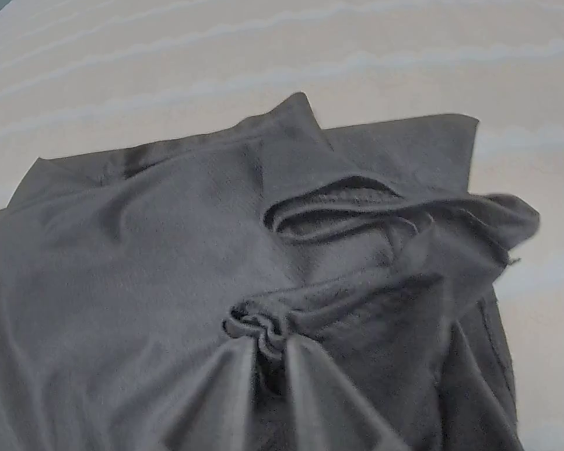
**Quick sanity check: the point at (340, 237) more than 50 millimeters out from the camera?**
Yes

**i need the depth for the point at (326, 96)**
178 millimeters

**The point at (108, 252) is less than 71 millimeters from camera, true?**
No

